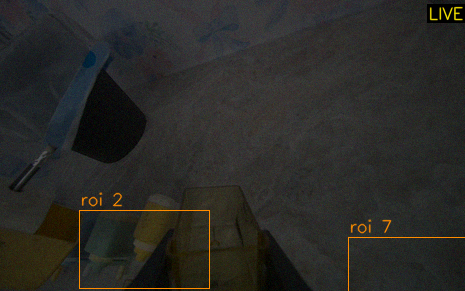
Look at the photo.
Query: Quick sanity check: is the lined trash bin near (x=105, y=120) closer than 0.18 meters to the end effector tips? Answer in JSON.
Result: {"estimate": false}
